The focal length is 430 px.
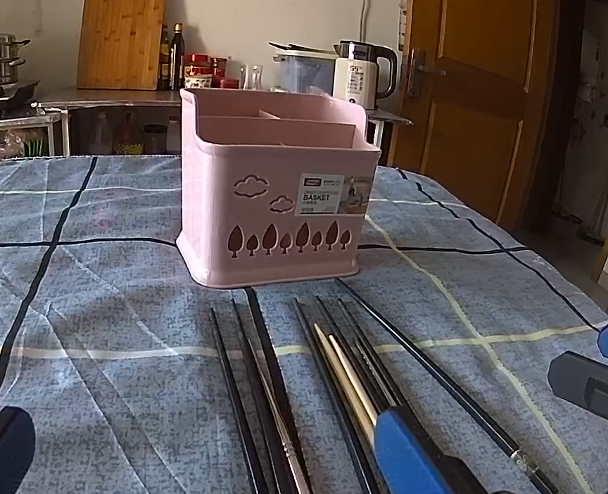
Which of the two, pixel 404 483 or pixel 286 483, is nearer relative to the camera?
pixel 404 483

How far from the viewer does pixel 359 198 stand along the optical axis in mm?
347

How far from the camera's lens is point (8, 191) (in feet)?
1.422

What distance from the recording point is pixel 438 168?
1652 millimetres

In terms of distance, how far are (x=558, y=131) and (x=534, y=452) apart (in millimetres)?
3329

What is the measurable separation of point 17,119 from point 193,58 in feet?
2.333

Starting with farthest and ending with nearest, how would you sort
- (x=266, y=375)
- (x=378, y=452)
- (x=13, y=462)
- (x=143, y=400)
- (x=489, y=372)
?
(x=489, y=372)
(x=266, y=375)
(x=143, y=400)
(x=378, y=452)
(x=13, y=462)

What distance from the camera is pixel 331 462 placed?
191 mm

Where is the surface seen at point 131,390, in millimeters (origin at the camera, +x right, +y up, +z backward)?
(-88, -76, -205)

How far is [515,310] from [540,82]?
5.730ft

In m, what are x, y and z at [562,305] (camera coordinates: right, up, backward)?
(0.271, -0.050, -0.386)

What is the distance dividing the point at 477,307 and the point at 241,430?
23.8 centimetres

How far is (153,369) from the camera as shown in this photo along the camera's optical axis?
0.733 feet

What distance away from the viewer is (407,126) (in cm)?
153.1

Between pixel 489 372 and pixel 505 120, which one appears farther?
pixel 505 120

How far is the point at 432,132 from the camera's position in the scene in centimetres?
157.4

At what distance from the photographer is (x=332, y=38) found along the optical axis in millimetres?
1653

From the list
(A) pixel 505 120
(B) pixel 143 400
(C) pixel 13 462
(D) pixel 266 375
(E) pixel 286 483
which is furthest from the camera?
(A) pixel 505 120

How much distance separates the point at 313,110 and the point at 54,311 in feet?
0.928

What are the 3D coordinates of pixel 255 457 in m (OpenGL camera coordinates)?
(-0.019, -0.098, -0.184)

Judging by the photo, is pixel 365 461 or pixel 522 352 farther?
pixel 522 352

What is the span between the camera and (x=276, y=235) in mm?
330

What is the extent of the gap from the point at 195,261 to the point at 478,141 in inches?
63.88
